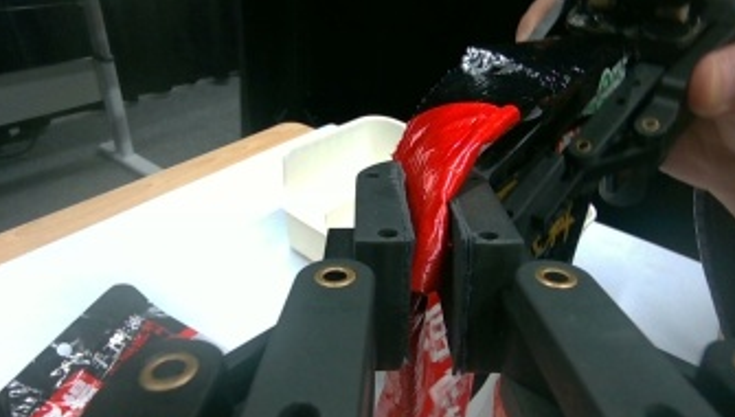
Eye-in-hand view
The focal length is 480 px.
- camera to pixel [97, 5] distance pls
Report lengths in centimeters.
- The camera is 159.3 centimeters from pixel [97, 5].
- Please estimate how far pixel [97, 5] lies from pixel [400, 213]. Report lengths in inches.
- Best guess: 73.2 inches.
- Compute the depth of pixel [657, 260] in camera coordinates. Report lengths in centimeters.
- Estimated at 46.3 centimeters.
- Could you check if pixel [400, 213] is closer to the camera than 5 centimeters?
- no
